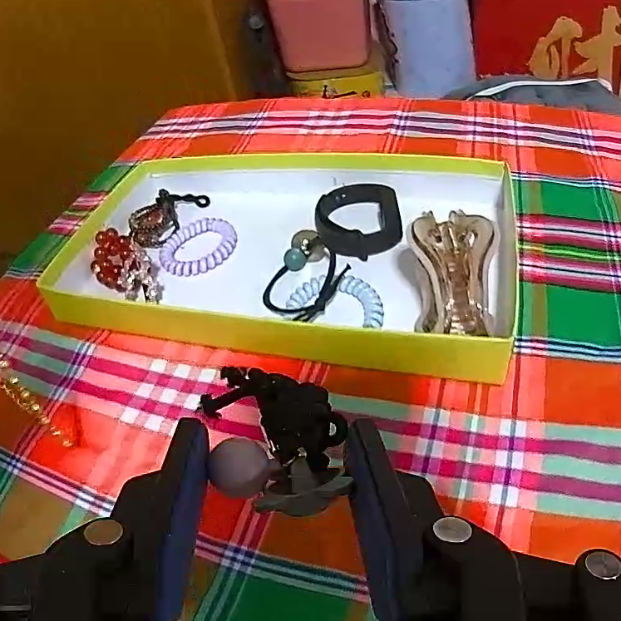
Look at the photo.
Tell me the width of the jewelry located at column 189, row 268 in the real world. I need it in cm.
5.6 centimeters.

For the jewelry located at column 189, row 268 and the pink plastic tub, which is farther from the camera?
The pink plastic tub.

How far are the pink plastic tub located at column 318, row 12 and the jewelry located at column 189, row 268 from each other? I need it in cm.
79.5 centimeters.

